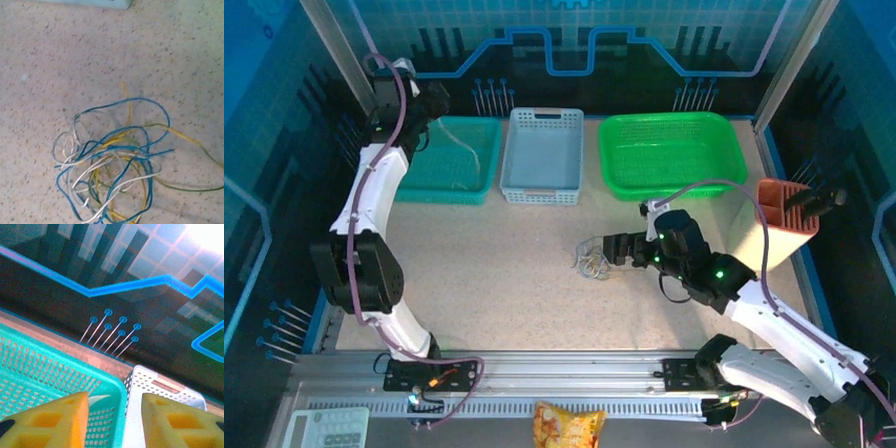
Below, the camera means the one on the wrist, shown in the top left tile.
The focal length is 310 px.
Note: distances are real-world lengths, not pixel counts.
How far from the point at (163, 143) is the point at (80, 157)?
Roughly 0.080 m.
How far from the point at (115, 41) is the point at (37, 49)?
Roughly 0.100 m.
How far from the point at (160, 170) is the point at (218, 134)?
Roughly 0.059 m.
Looking at this photo, what's the depth of the point at (80, 157)?
Roughly 0.301 m.
What distance is the point at (163, 143) from the camera at?
Roughly 0.285 m.
Along the viewing direction, how far away is the point at (218, 127)?
Roughly 0.276 m.
Is the point at (37, 49) at a shallower depth than the point at (218, 134)?
Nope.
Give me the range from the camera to the point at (115, 41).
Roughly 0.336 m.
